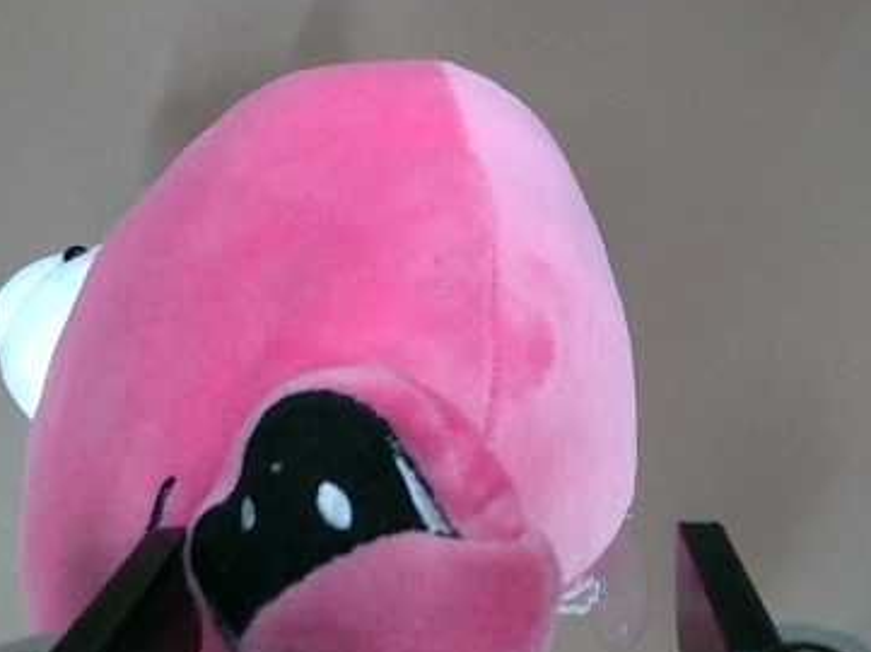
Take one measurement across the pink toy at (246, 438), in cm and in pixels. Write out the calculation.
Real size ~ 11.0 cm
Opposite edges: (27, 470), (631, 382)
Size in pixels = sqrt((631 - 27)**2 + (470 - 382)**2) = 610 px
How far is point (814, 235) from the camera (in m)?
0.556
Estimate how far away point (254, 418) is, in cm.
14.0
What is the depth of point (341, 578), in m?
0.127
